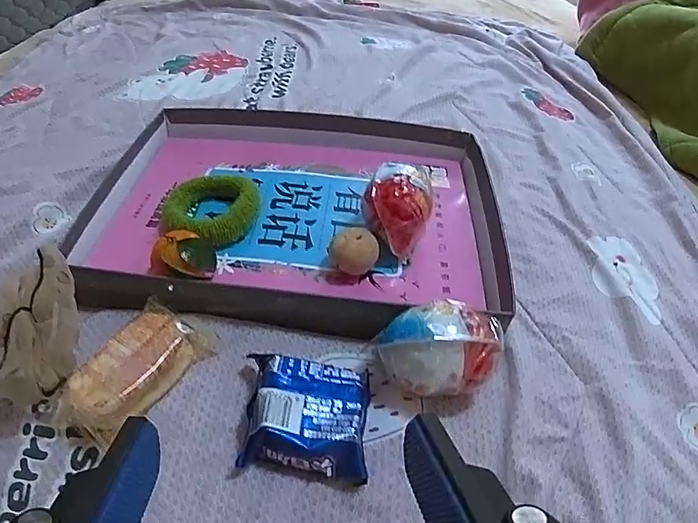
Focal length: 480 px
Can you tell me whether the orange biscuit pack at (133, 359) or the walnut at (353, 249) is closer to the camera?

the orange biscuit pack

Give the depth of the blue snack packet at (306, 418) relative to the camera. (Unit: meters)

0.220 m

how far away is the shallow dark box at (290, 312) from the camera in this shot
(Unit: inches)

11.2 in

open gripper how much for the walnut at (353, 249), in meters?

0.033 m

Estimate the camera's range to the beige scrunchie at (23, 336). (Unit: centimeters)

23.3 cm

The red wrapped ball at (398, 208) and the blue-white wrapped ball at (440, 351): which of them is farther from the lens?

the red wrapped ball

